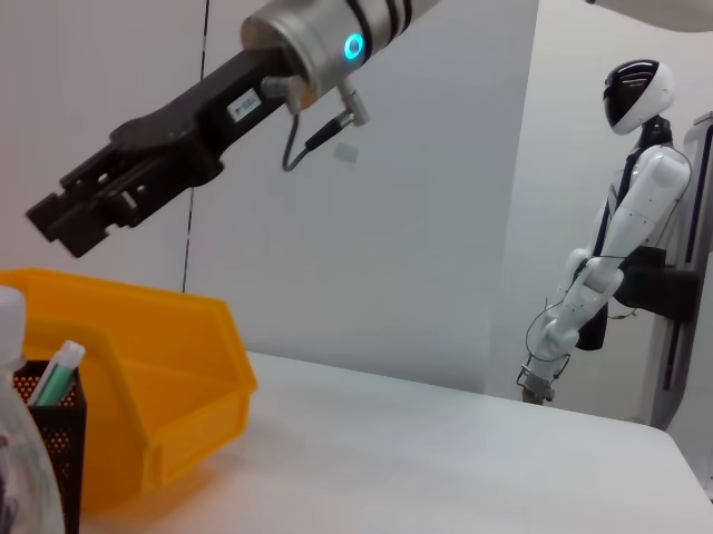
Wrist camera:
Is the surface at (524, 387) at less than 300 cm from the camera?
yes
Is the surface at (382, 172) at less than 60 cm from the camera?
no
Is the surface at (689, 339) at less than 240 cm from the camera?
yes
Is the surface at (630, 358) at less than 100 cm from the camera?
no
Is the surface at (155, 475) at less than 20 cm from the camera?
no
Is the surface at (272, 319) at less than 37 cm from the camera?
no
